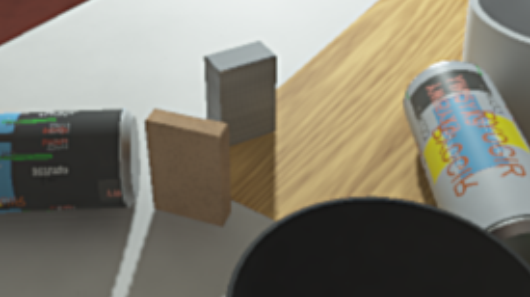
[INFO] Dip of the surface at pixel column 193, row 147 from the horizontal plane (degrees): 90
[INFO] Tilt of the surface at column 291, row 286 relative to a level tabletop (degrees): 66
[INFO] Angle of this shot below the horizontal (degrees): 39
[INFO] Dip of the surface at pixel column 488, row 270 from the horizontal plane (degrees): 78
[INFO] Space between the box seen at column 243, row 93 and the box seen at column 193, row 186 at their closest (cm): 5
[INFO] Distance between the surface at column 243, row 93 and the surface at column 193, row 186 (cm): 7
